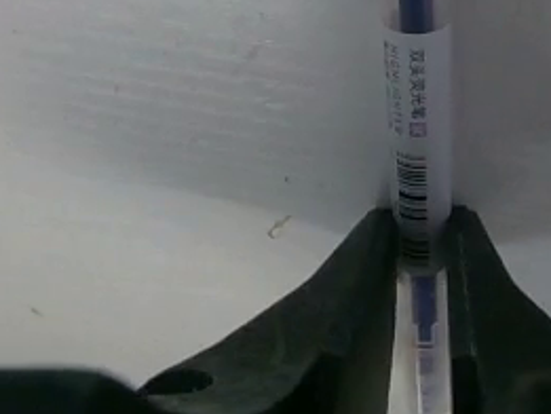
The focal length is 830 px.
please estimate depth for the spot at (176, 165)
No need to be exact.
6 in
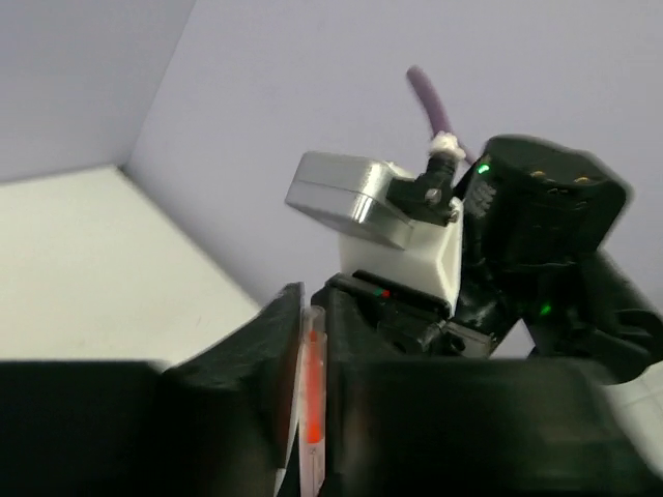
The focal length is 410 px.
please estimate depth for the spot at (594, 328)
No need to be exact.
8 in
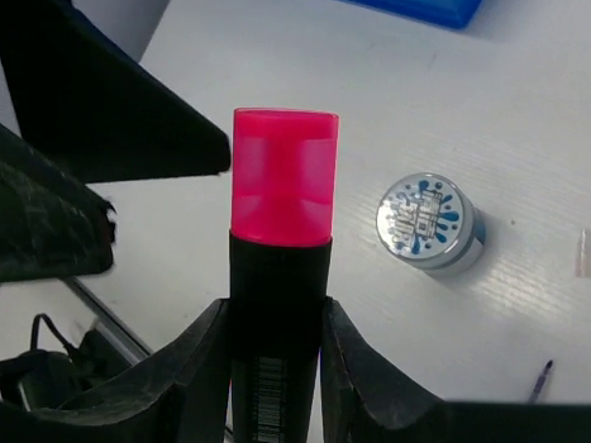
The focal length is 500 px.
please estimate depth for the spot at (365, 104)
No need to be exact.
18 in
